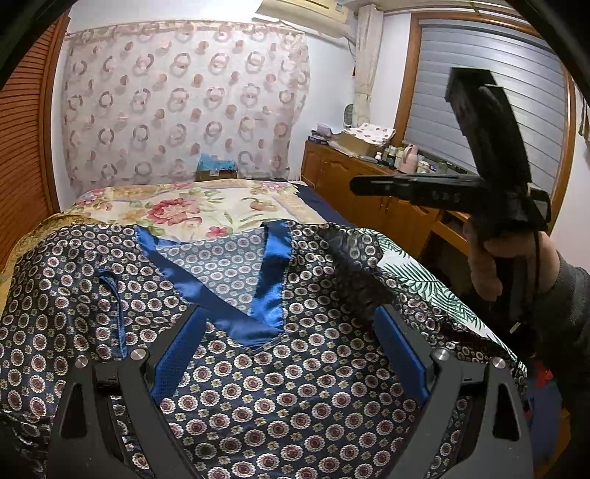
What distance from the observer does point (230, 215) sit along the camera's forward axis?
1.00m

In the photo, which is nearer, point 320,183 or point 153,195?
point 153,195

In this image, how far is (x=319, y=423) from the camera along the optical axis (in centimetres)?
14.1

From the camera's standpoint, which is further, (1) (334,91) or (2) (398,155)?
(1) (334,91)

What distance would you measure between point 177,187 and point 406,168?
1560mm

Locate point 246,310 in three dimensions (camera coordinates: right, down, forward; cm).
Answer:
(-4.4, 6.7, 23.4)

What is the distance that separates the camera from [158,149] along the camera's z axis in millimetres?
1528

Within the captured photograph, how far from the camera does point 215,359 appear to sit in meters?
0.18

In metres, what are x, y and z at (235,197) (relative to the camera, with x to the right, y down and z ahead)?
(-0.281, -0.269, 1.173)

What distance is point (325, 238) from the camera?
1.160ft

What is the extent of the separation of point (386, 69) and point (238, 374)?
236.2cm

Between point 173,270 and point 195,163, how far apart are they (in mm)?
1805

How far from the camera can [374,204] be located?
1519mm

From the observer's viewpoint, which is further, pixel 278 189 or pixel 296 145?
pixel 296 145

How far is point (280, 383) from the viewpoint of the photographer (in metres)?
0.17

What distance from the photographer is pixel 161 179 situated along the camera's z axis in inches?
65.94

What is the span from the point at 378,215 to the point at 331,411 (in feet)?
5.01
